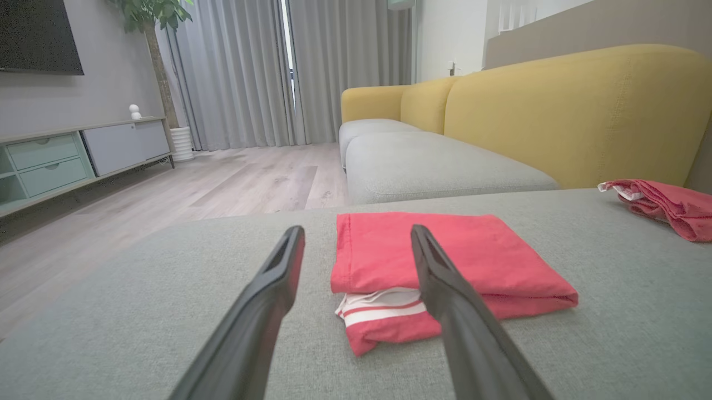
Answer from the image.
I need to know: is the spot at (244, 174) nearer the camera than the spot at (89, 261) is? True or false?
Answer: false
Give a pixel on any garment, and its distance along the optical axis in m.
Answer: (472, 261), 0.25 m
